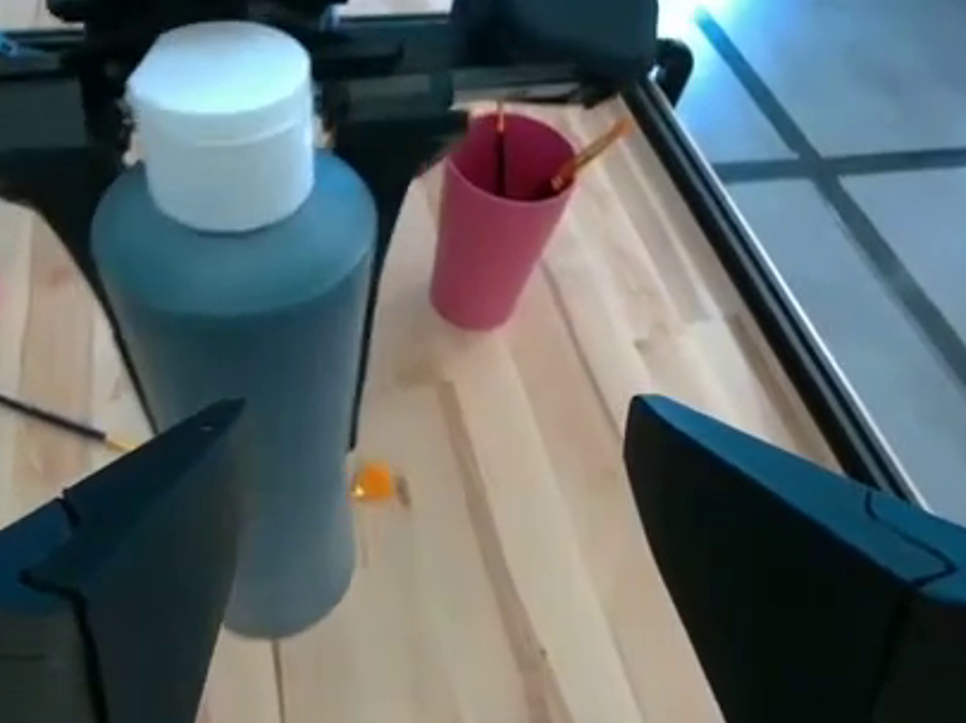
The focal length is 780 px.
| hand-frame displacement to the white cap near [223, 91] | Left 3 cm / up 5 cm / forward 2 cm. |
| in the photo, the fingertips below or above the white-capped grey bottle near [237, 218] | Below. |
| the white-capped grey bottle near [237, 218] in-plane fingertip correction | Left 3 cm / up 3 cm. |
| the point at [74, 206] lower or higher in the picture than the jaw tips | Higher. |
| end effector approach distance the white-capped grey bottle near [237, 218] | 2 cm. |
